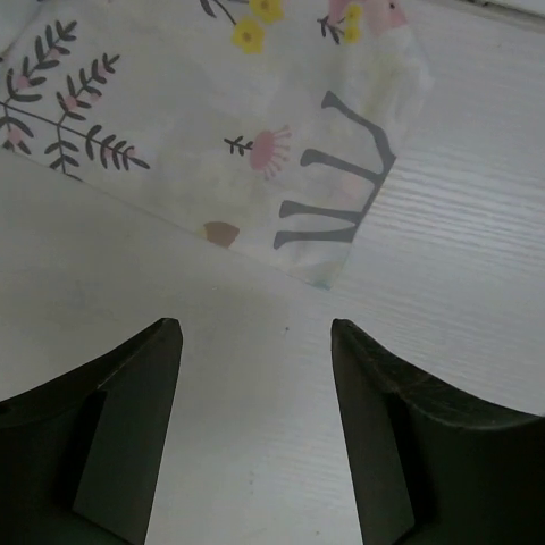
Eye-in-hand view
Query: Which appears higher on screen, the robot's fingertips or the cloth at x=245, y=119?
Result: the cloth at x=245, y=119
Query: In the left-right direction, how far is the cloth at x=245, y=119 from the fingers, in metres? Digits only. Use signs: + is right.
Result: -0.005
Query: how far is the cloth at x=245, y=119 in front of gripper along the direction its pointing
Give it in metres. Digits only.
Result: 0.097
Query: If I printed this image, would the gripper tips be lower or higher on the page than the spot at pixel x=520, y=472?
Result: higher
